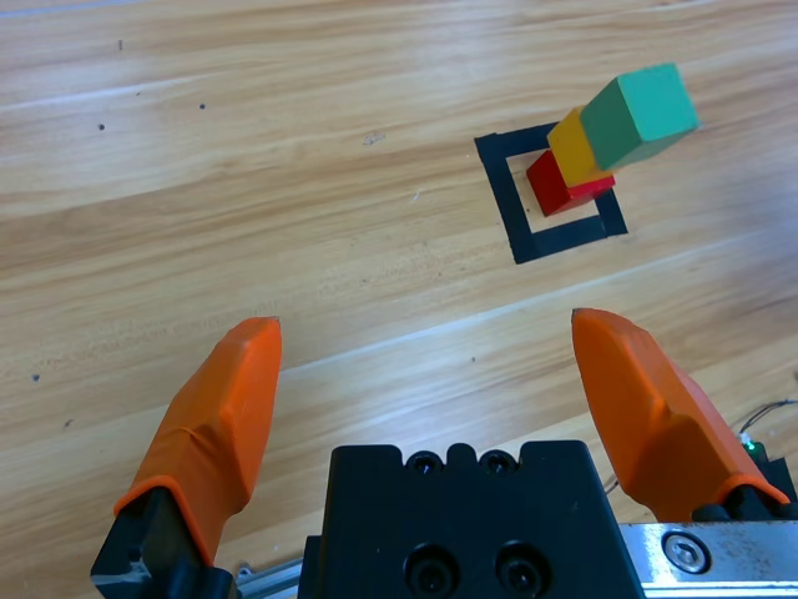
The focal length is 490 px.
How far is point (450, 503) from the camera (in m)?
0.071
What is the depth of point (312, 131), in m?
0.354
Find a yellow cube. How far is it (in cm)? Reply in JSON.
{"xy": [569, 144], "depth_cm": 32.1}
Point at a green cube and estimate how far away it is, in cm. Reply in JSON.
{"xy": [644, 111], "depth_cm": 26.4}
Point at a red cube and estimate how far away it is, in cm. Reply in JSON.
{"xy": [555, 196], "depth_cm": 35.4}
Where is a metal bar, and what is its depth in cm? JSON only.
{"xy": [711, 560], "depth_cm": 6.8}
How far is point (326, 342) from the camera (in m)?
0.331
